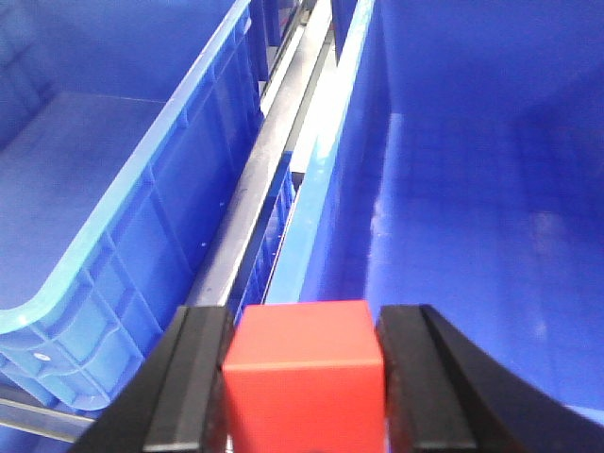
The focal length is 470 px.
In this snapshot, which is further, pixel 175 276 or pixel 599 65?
pixel 599 65

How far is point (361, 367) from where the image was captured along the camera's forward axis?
0.290ft

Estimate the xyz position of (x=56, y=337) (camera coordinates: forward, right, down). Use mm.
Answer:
(281, -147, 76)

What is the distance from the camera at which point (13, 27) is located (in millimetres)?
581

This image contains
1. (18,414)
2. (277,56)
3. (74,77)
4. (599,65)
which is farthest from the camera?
(277,56)

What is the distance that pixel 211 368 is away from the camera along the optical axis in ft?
0.287

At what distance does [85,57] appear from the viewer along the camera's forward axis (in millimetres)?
629

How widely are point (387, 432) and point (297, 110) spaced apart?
0.574 meters

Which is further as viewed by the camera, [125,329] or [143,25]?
[143,25]

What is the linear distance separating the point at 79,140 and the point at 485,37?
51.6 cm

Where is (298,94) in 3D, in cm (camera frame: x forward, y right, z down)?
(65.9, -0.4, -16.3)

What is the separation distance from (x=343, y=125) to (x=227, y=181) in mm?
209

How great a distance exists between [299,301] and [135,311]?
0.177 m

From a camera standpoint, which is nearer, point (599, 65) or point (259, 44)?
point (599, 65)

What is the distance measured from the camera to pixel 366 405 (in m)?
0.091

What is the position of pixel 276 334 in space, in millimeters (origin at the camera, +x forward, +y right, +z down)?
(98, -5, 26)

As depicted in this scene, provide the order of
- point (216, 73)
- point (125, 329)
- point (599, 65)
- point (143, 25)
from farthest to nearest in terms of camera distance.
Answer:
1. point (143, 25)
2. point (599, 65)
3. point (216, 73)
4. point (125, 329)

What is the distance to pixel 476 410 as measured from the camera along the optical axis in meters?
0.073

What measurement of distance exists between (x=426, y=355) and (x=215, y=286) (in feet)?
1.196

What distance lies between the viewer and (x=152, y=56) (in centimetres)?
60.4

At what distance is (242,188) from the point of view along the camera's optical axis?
52.3 cm

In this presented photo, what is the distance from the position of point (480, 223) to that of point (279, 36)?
0.448 metres

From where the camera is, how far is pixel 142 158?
0.344 meters
